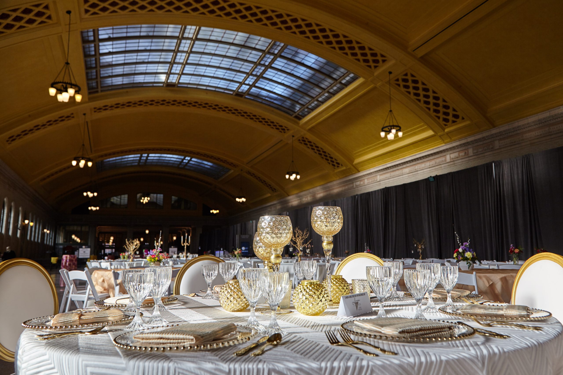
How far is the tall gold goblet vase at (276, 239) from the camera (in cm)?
163.6
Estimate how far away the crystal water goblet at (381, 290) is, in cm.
141.5
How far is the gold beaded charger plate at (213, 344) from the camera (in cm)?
101.7
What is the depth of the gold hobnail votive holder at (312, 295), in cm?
148.8
